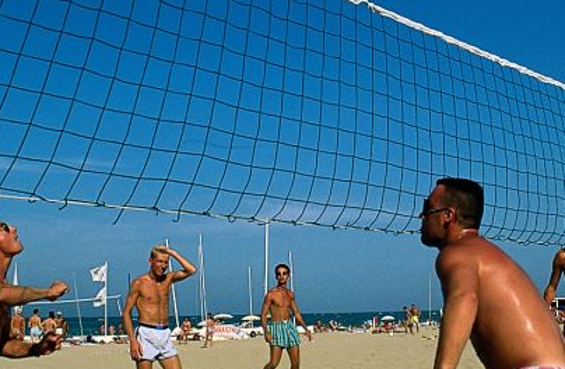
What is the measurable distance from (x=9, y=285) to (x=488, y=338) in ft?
6.77

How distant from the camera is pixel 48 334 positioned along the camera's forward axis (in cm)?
363

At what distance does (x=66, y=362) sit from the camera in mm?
14618

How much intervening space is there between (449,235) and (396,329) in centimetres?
2924

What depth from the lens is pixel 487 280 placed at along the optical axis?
2.38 meters

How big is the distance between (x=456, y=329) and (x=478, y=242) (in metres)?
0.36

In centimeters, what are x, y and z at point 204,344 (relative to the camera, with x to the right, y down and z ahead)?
(-182, 386, 1924)

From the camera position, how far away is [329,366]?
11454mm

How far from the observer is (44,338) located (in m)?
3.64

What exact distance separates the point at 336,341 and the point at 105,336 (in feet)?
39.2

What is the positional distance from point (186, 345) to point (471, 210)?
17.5 meters

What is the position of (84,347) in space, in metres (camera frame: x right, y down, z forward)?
(-5.33, 4.42, 22.02)

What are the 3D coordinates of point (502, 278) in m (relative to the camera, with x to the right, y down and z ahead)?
(0.70, 0.30, 2.39)

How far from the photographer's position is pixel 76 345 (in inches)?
908

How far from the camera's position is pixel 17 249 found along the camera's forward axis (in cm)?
375

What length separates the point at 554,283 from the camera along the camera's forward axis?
16.9 feet

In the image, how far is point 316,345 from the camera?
17260 mm

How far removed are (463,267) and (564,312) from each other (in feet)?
9.92
